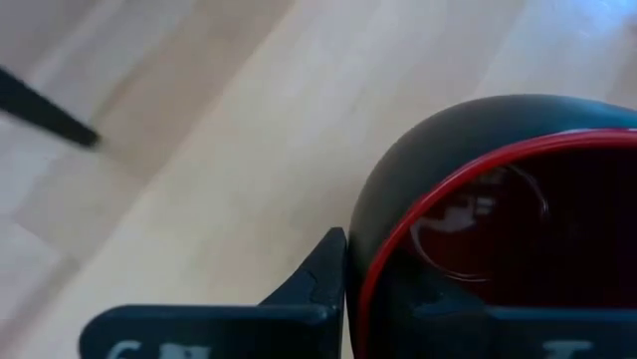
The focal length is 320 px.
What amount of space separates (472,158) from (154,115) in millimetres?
189

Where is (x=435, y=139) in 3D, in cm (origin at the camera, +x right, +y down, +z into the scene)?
(2.9, -1.1, 8.3)

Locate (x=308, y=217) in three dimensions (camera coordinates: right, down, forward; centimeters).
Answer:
(-0.8, 2.2, 20.3)

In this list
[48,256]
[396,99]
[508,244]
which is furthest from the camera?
[396,99]

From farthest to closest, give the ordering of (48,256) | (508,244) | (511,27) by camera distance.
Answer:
(511,27)
(48,256)
(508,244)

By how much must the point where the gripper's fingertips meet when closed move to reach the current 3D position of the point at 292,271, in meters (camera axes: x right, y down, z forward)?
(-0.028, 0.035, 0.088)

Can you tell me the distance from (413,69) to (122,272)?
227mm

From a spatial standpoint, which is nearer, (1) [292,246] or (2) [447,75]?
(1) [292,246]

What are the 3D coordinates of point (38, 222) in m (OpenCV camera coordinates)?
(-0.157, 0.022, 0.177)

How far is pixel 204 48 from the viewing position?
0.206 meters

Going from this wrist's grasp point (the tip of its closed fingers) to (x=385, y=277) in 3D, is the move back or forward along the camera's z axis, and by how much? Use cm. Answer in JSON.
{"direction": "back", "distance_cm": 3.6}

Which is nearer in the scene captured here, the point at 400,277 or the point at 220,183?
the point at 400,277

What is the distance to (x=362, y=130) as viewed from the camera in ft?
0.710

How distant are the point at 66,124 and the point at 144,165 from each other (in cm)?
4.3

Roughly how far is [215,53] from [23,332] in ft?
0.620

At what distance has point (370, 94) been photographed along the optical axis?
0.724 ft

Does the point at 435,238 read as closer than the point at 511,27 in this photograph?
Yes

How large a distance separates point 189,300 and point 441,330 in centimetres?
17.3

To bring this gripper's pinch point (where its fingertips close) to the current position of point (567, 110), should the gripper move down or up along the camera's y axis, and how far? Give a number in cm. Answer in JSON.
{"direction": "up", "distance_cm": 3.5}

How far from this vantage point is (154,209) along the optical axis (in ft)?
0.618

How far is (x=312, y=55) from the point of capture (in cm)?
21.7

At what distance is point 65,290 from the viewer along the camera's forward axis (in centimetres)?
17.5

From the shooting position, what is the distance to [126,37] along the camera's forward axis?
198 mm

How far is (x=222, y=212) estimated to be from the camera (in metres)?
0.195

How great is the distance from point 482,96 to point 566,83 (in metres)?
0.077

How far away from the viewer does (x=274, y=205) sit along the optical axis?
0.658 feet

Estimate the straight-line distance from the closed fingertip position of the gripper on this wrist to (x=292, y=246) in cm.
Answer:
9.6
